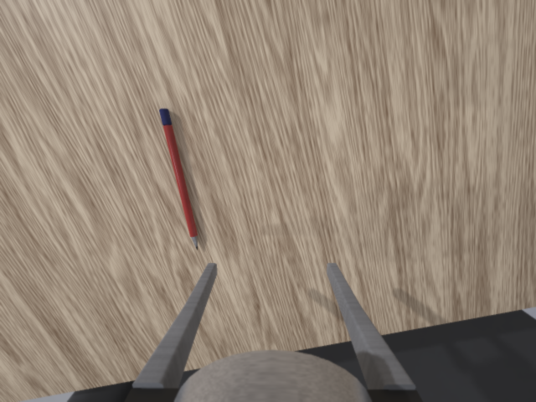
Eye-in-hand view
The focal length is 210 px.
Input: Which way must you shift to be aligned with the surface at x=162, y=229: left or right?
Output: left
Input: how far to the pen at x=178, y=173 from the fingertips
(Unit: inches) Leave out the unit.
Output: 4.7
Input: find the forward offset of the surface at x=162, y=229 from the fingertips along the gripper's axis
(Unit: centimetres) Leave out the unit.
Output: 6.0
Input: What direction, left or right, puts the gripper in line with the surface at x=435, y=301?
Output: right
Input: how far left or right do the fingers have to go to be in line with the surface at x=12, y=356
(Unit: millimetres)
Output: 343 to the left
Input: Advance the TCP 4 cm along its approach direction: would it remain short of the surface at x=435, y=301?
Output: yes
